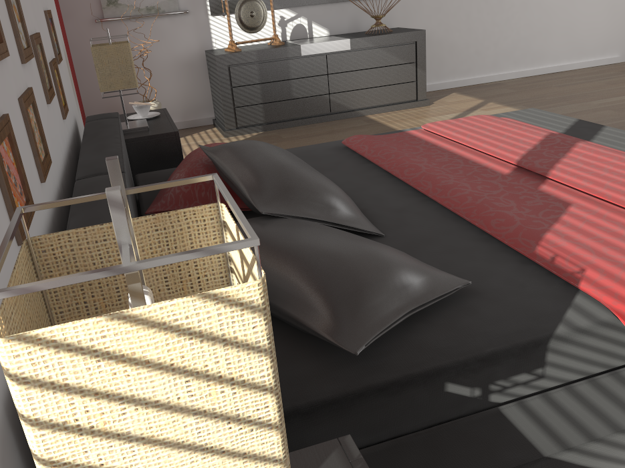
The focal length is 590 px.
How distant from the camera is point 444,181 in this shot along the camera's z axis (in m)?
2.06

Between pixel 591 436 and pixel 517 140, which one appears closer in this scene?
pixel 591 436

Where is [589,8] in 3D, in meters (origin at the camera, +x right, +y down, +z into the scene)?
(2.69, -2.20, 5.75)

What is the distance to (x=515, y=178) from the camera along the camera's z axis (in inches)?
81.7

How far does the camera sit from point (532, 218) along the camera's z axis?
1.72m

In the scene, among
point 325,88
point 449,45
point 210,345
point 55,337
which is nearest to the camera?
point 55,337

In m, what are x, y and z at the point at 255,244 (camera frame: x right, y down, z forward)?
(-0.04, 0.01, 0.40)

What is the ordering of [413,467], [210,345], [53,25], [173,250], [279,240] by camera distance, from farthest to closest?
[53,25], [279,240], [413,467], [173,250], [210,345]

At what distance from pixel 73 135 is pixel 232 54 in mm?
2176

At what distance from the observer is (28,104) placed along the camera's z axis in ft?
4.57

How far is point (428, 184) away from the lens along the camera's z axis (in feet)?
6.79

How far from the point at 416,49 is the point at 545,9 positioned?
1.73m

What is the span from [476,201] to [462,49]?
4054 mm

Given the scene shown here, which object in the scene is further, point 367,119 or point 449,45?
point 449,45

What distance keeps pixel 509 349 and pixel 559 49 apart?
5.42 meters

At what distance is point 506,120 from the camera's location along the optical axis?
2.78 meters

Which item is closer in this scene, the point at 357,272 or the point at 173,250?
the point at 173,250

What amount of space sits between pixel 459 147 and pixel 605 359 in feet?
4.44

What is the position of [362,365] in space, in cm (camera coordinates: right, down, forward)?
(10, 27, 120)

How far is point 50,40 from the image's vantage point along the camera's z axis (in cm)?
226

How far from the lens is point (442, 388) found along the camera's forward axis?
1.18 m

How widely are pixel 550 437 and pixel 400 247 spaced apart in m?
0.69

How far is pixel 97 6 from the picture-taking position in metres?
4.44
